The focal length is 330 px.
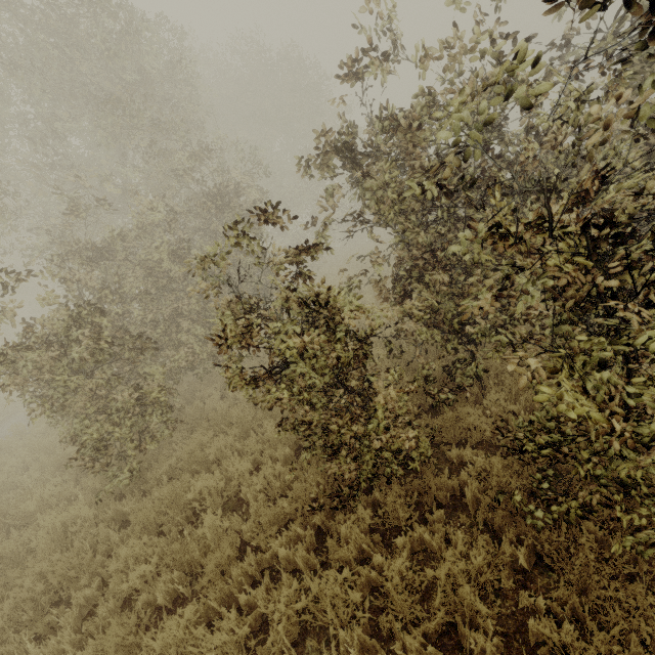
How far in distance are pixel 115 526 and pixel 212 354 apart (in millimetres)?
4049

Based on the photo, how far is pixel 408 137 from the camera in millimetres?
4059

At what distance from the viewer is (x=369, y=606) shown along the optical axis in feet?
11.7

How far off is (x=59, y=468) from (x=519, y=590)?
9.69 m

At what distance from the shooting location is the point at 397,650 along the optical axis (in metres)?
3.02

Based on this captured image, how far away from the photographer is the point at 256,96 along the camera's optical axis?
21062 mm

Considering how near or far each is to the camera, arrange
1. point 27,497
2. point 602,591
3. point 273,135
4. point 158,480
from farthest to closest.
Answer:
1. point 273,135
2. point 27,497
3. point 158,480
4. point 602,591

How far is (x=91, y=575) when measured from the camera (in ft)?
16.0

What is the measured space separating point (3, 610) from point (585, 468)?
7390 millimetres

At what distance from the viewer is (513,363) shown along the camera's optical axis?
4.92ft

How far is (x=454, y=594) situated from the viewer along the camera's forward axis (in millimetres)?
3424

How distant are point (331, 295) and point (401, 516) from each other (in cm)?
295

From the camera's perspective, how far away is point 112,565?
446 cm

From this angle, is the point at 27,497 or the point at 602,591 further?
the point at 27,497

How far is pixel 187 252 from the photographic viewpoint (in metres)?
8.22

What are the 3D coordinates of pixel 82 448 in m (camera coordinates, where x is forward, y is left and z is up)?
(5.70, 4.27, -2.11)

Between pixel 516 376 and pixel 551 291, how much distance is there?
351 cm

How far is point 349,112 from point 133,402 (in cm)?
2802

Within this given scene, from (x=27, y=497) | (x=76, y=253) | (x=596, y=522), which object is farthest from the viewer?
(x=76, y=253)

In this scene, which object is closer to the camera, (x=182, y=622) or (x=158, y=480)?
(x=182, y=622)

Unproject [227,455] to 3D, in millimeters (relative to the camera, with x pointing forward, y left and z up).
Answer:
(6305, 1921, -2473)

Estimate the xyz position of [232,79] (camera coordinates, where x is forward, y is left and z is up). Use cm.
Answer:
(2167, 626, 1642)
